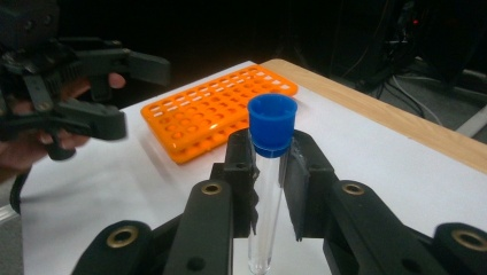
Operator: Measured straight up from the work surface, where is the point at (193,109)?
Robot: 4.6 centimeters
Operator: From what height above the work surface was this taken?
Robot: 26.3 centimeters
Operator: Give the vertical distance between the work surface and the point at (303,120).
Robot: 0.0 centimeters
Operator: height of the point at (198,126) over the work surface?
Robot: 4.8 centimeters
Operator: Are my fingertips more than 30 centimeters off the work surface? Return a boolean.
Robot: false
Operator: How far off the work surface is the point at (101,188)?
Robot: 0.0 centimeters
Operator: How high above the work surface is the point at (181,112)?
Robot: 4.7 centimeters
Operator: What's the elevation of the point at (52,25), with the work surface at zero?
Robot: 20.9 centimeters
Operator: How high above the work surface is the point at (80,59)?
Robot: 18.6 centimeters
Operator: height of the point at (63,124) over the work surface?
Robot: 17.2 centimeters
